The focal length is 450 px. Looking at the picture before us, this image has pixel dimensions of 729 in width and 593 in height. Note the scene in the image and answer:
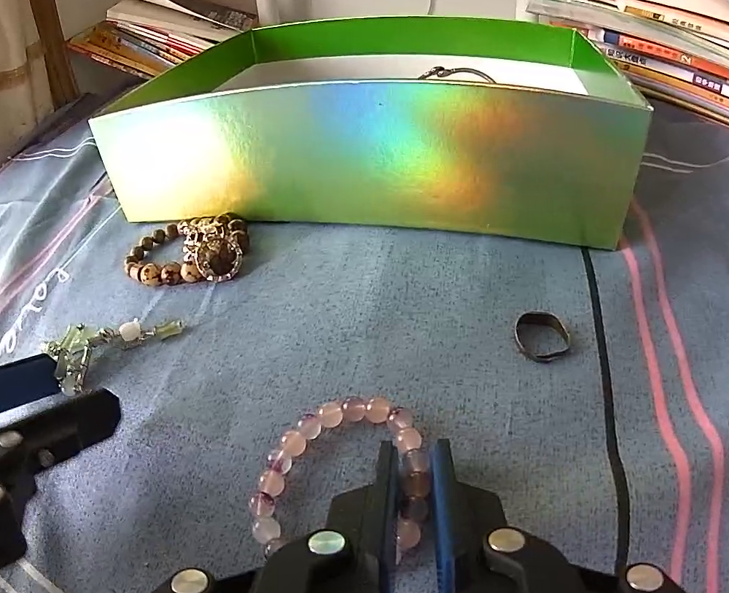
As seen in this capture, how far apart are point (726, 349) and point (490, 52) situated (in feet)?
0.921

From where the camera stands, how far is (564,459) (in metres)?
0.120

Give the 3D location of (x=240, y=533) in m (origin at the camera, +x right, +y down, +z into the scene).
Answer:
(-0.038, 0.068, 0.116)

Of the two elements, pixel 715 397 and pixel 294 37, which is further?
pixel 294 37

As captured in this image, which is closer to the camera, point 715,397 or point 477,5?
point 715,397

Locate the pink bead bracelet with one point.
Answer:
(306, 429)

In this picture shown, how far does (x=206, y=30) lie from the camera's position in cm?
48.6

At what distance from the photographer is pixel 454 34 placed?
308 mm

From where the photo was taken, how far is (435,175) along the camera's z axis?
7.32 inches

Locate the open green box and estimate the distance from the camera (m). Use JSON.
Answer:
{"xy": [379, 160], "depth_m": 0.187}

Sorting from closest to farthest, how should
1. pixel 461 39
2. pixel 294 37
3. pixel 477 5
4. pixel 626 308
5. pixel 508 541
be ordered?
pixel 508 541 → pixel 626 308 → pixel 461 39 → pixel 294 37 → pixel 477 5

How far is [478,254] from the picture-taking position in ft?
0.637

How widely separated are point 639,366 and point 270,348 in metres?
0.139

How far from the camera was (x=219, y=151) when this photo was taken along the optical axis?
7.96 inches

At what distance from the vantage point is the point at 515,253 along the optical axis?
0.192 metres

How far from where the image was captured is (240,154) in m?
0.200

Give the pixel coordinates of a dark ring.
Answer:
(543, 338)

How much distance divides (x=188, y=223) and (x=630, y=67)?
38.3cm

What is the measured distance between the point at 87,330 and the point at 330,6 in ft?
1.966

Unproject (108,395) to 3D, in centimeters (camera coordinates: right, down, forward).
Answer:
(-9.0, 3.2, 13.5)
